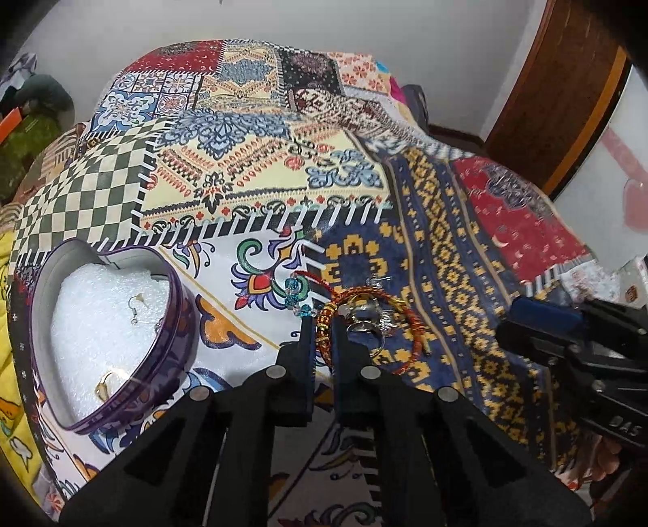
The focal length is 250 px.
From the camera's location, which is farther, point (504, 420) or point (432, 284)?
point (432, 284)

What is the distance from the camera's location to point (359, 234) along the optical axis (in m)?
0.150

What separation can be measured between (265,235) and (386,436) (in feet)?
0.391

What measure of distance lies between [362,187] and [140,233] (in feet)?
0.490

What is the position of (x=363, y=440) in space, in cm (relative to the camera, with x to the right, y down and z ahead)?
(1.7, 7.9, 8.9)

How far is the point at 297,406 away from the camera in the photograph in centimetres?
6.6

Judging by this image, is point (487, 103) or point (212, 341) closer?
point (212, 341)

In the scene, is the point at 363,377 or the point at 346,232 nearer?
the point at 363,377

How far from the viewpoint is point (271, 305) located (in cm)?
12.9

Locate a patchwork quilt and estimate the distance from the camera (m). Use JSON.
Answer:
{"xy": [258, 170], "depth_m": 0.148}

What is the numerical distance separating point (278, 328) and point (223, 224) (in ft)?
0.225

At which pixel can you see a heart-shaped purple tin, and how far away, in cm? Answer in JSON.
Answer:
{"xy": [178, 324], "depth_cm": 9.4}

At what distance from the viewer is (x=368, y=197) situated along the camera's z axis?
0.507ft

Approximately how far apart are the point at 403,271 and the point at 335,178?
7.5cm

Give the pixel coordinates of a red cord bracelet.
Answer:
(413,323)

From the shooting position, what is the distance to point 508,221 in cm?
17.6

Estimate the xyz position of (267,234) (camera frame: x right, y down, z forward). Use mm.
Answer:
(-34, -15, 140)

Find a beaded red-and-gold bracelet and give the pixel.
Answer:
(324, 324)

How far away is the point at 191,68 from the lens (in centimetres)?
35.7

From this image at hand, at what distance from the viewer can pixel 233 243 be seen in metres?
0.139

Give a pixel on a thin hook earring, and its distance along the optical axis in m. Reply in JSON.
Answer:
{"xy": [134, 311], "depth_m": 0.088}

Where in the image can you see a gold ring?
(104, 385)

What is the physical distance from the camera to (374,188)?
0.517 ft
